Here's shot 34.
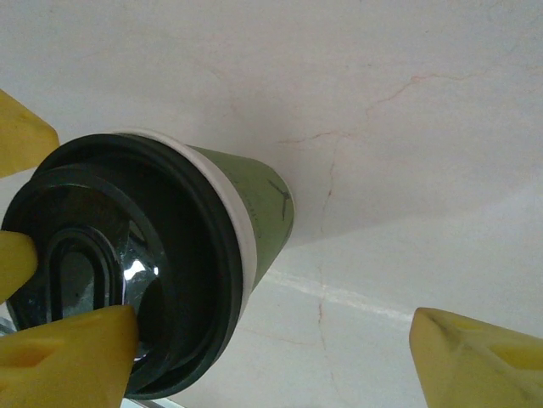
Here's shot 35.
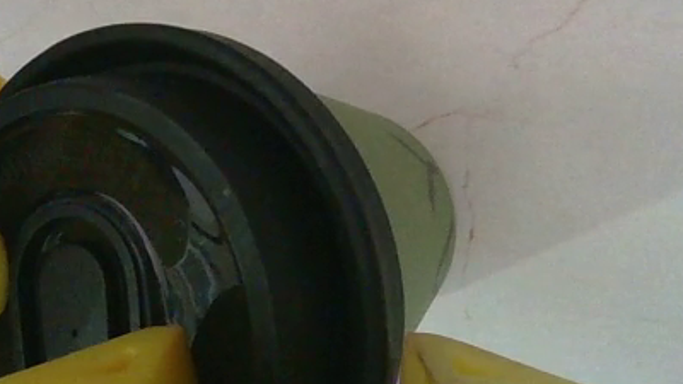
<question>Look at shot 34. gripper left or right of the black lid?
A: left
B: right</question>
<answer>B</answer>
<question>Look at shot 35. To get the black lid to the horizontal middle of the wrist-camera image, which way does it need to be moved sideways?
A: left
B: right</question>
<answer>B</answer>
